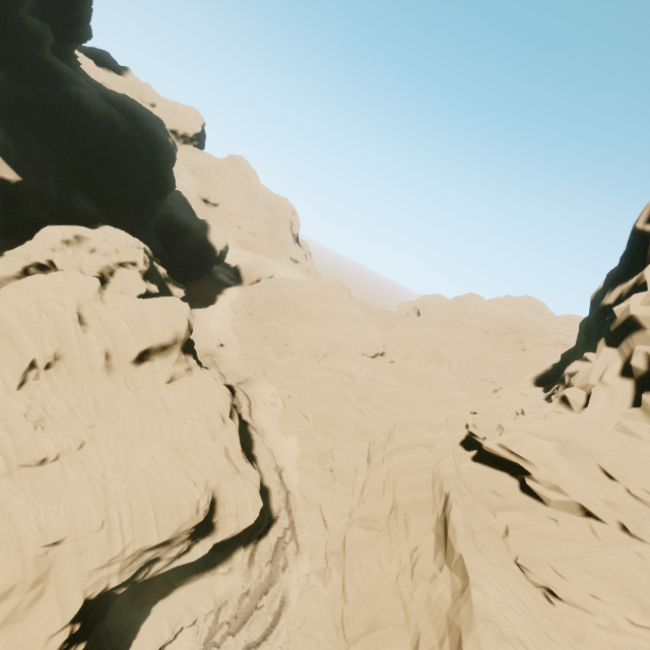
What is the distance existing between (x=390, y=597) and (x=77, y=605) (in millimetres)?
14144

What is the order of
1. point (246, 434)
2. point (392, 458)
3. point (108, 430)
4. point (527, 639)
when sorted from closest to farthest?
point (527, 639)
point (392, 458)
point (108, 430)
point (246, 434)

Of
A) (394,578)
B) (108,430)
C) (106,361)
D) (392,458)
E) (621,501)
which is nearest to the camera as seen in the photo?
(621,501)

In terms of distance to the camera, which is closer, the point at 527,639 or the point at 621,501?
the point at 527,639

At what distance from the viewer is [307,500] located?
3103 centimetres

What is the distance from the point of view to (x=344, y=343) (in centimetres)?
4500

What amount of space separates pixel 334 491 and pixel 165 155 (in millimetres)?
58481

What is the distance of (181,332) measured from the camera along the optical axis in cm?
2950

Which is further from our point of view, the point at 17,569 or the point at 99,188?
the point at 99,188

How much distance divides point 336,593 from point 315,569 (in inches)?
316

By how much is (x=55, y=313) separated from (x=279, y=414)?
26.5 meters

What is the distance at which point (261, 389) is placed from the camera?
45.6 m

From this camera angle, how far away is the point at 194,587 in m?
21.6

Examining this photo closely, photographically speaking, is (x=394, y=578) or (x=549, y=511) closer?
(x=549, y=511)

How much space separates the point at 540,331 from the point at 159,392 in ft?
153

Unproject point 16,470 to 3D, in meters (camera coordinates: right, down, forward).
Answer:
(-14.55, 6.88, 15.34)

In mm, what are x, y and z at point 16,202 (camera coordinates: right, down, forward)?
(-35211, -13980, 37125)

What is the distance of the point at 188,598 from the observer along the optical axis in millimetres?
21031

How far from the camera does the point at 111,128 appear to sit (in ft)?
162

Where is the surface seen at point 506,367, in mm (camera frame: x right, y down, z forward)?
(24457, 5686, 43844)

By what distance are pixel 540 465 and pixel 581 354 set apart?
8.54 meters

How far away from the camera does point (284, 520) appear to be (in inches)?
1109

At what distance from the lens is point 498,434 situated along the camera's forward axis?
13.8 metres
